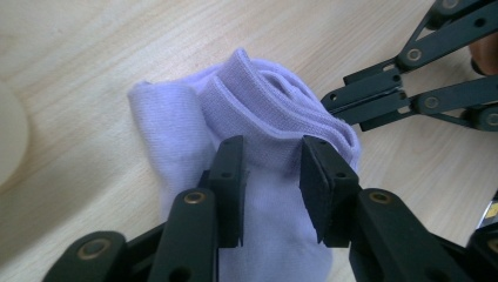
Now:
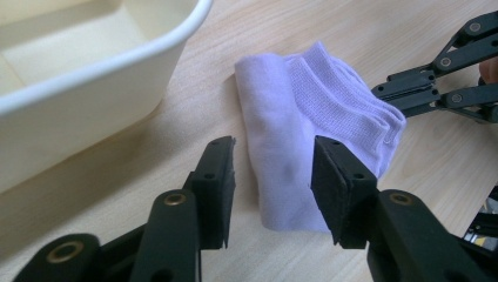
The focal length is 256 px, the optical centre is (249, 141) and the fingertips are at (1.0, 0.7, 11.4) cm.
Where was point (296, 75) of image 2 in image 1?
[211, 102]
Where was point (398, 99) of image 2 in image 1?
[357, 107]
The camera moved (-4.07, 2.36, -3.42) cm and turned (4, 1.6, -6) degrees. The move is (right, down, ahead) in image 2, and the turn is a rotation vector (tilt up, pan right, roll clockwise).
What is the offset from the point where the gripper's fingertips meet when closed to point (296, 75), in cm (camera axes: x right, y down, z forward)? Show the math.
Same point in image 1: (211, 102)
Lens distortion: small
Corrected for the turn = (211, 102) rotated by (-4, -1.6, 6) degrees = (207, 116)
Parallax in x = 207 - 296 = -89 px
Pixels from centre = 207 - 249 = -42 px
Depth = (focal length * move right - pixels from centre * move ahead) / parallax = (256 * (-4.07) - (-42) * (-3.42)) / (-89) = (-1041.92 - 143.64) / (-89) = -1185.56 / (-89) = 13.3 cm
Right of the camera = (x - centre x) * depth / focal length = (296 - 249) * 13.3 / 256 = 2.4 cm
Down from the camera = (y - centre y) * depth / focal length = (75 - 141) * 13.3 / 256 = -3.4 cm
From the fingertips = (right, down, depth) - fingertips = (2.4, -3.4, 13.3) - (1.0, 0.7, 11.4) = (1.4, -4.1, 1.9) cm
Would the fingertips close on that exact spot? no
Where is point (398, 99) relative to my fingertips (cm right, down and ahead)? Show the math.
Same point in image 1: (357, 107)
Lens distortion: small
Corrected for the turn = (357, 107) rotated by (-4, -1.6, 6) degrees = (350, 136)
Parallax in x = 350 - 398 = -48 px
Pixels from centre = 350 - 249 = 101 px
Depth = (focal length * move right - pixels from centre * move ahead) / parallax = (256 * (-4.07) - 101 * (-3.42)) / (-48) = (-1041.92 - (-345.42)) / (-48) = -696.5 / (-48) = 14.5 cm
Right of the camera: about 8.6 cm
Down from the camera: about -2.4 cm
From the fingertips = (right, down, depth) - fingertips = (8.6, -2.4, 14.5) - (1.0, 0.7, 11.4) = (7.6, -3.1, 3.1) cm
Would the fingertips close on that exact spot? no
